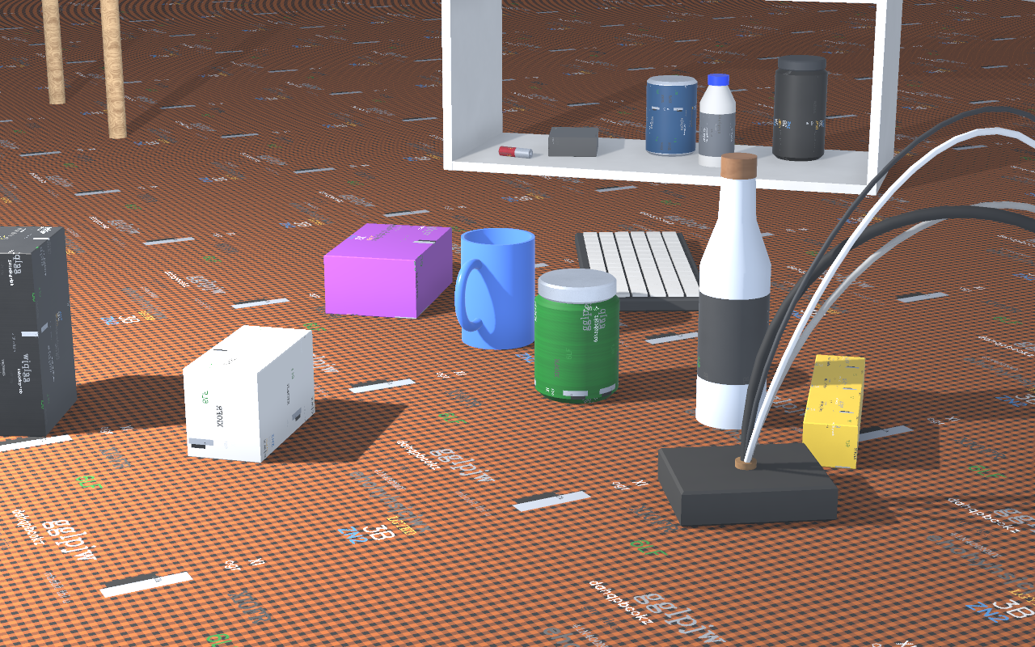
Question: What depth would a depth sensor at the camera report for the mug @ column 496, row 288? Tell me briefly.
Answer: 173 centimetres from the camera.

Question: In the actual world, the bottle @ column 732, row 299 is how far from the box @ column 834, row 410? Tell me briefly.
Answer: Just about 13 centimetres.

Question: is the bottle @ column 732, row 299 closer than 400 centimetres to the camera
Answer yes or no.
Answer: yes

